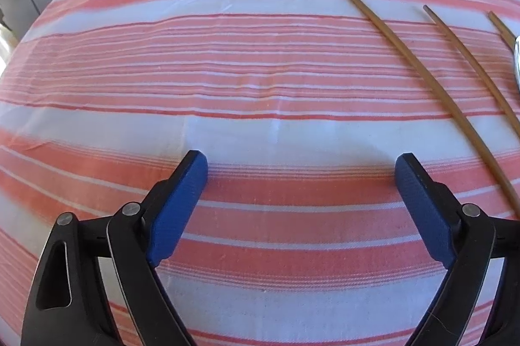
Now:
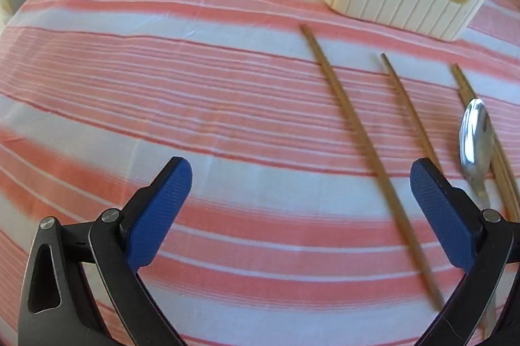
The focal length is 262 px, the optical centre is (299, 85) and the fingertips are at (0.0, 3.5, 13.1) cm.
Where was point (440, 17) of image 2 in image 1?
out of view
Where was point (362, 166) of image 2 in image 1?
[437, 108]
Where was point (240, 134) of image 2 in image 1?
[305, 93]
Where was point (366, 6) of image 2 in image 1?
out of view
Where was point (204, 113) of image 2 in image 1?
[261, 78]
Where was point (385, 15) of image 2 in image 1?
out of view
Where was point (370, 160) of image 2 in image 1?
[443, 102]
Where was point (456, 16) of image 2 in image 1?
out of view
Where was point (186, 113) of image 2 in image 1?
[240, 82]
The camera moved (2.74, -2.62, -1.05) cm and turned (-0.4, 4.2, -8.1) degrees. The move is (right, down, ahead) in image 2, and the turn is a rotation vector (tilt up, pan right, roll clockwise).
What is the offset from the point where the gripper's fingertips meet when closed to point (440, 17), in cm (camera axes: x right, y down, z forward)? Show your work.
Same point in image 1: out of view, so can't triangulate
Depth by eye: about 21.9 cm
Right of the camera: about 13.5 cm
Down from the camera: about -6.5 cm
From the fingertips = (right, down, depth) - fingertips = (13.5, -6.5, 21.9) - (0.0, 3.5, 13.1) = (13.5, -10.0, 8.8) cm
Would closing now pinch that exact spot? no
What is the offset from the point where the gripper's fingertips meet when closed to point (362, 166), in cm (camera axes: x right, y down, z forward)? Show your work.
Same point in image 1: (437, 108)
Lens distortion: too large to triangulate
Depth by eye: about 15.0 cm
Right of the camera: about 3.8 cm
Down from the camera: about 4.9 cm
From the fingertips = (right, down, depth) - fingertips = (3.8, 4.9, 15.0) - (0.0, 3.5, 13.1) = (3.8, 1.4, 1.9) cm
Would closing now pinch that exact spot? no
